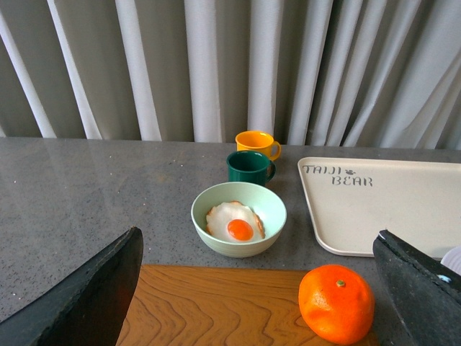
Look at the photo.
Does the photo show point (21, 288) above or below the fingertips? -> Below.
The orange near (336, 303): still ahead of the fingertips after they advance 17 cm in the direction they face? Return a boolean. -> False
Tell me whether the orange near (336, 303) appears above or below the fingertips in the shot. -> Below.
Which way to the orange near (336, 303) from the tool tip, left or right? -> Right.
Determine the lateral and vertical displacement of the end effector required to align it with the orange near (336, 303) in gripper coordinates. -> Right 8.9 cm; down 16.3 cm.
